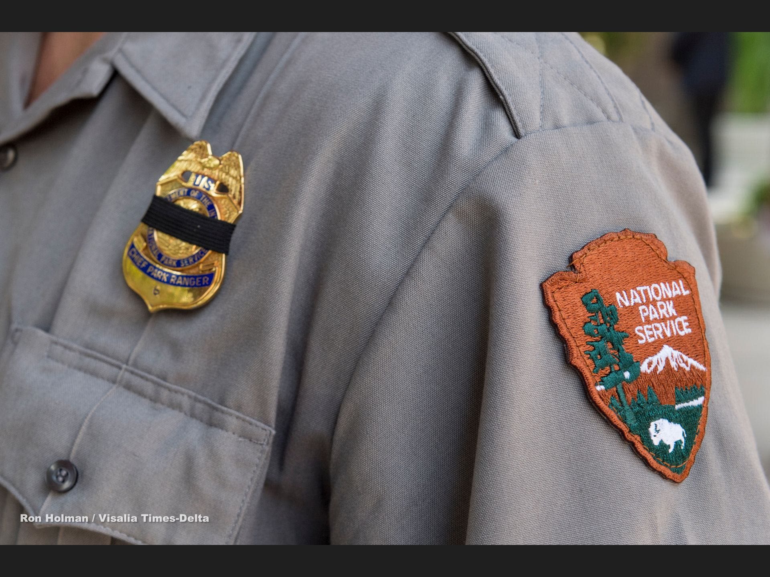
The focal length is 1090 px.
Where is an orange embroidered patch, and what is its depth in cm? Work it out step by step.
Location: (637, 345)
Opposite edges: (602, 236), (685, 476)
Size in pixels = √((685 - 602)² + (476 - 236)²) = 254 px
Real size ≈ 9.0 cm
Distance = focal length · real size / size in pixels = 1090 · 9.0 / 254 = 38.6 cm
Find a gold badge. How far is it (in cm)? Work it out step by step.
Location: (186, 231)
Opposite edges: (154, 311), (231, 151)
Size in pixels = √((231 - 154)² + (311 - 151)²) = 178 px
Real size ≈ 6.9 cm
Distance = focal length · real size / size in pixels = 1090 · 6.9 / 178 = 42.3 cm
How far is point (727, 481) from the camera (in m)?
0.393
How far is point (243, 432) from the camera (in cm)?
41.0
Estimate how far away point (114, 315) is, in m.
0.434
